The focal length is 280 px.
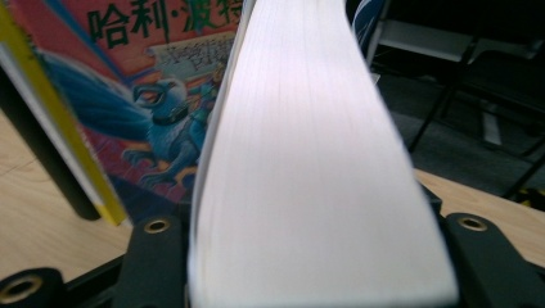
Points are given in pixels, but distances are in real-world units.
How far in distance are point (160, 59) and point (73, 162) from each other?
0.366 ft

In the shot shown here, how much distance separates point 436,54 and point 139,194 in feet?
6.13

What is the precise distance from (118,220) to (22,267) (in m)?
0.09

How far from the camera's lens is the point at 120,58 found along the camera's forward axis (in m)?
0.18

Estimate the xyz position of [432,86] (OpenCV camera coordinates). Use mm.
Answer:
(1069, -449, 1851)

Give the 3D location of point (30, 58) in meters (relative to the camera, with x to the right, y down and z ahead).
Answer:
(-0.144, -0.057, 0.165)

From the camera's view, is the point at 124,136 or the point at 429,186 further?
the point at 429,186

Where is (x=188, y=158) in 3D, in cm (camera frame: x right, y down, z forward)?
(-7.6, 0.4, 25.5)

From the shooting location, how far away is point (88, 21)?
162mm

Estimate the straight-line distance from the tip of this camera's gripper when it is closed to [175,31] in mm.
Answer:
149

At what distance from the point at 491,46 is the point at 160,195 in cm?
186.1

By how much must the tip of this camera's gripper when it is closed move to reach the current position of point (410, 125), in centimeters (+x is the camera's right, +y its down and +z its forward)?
(75.2, -16.5, 141.6)

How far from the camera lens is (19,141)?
0.38 metres

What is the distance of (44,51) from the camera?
152mm

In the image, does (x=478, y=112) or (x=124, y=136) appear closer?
(x=124, y=136)

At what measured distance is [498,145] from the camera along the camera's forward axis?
1.36 metres

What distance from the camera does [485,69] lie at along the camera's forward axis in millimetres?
1147

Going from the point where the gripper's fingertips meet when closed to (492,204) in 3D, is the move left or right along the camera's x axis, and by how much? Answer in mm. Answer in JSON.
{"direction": "right", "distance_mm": 268}

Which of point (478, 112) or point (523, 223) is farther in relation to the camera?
point (478, 112)

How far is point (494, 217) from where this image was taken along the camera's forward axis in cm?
33.3

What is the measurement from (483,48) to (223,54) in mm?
1790

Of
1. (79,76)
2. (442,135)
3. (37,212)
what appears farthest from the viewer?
(442,135)

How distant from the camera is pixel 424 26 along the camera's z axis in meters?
1.59

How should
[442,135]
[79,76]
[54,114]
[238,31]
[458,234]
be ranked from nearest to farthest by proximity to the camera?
[458,234] → [79,76] → [54,114] → [238,31] → [442,135]

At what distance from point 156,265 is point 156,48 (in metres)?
0.18

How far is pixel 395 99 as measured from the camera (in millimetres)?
1705

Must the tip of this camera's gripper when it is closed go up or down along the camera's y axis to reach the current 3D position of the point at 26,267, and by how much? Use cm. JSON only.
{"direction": "down", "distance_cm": 10.0}
